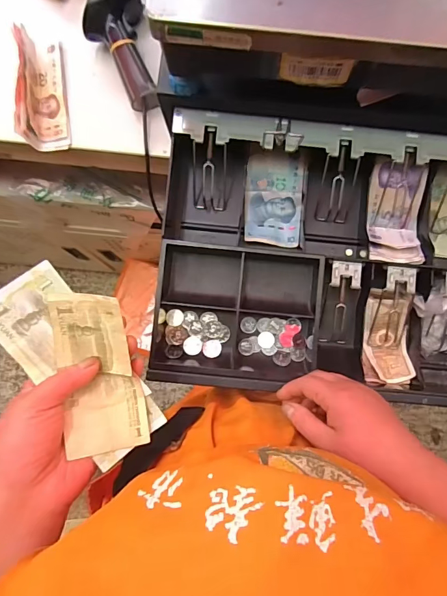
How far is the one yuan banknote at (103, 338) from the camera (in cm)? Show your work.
Opposite edges: (88, 293), (108, 453)
Physical size ≈ 12.3 cm
Size in pixels = √((108 − 88)² + (453 − 293)²) = 161 px
Focal length ≈ 390 px
Depth = focal length × physical size ÷ size in pixels = 390 × 12.3 ÷ 161 = 29.8 cm
